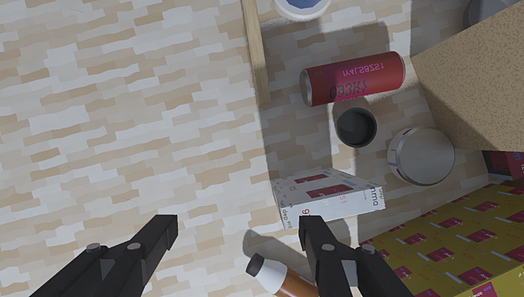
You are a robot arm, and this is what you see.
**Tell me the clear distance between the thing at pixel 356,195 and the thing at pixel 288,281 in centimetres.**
about 8.4 cm

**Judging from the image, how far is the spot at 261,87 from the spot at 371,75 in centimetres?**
about 14.6 cm

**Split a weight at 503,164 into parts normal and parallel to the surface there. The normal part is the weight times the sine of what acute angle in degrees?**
about 0°

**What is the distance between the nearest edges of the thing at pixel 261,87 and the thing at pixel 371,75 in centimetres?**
about 4.8 cm

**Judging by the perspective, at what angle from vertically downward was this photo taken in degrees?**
about 2°

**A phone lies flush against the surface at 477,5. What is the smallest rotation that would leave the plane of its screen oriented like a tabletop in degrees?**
about 0°

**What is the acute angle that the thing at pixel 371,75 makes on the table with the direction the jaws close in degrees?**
about 12°

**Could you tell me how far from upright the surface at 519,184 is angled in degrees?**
about 0°

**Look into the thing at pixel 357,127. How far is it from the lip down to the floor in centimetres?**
about 1.7 cm

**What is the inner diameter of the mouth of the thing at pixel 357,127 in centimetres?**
about 5.1 cm

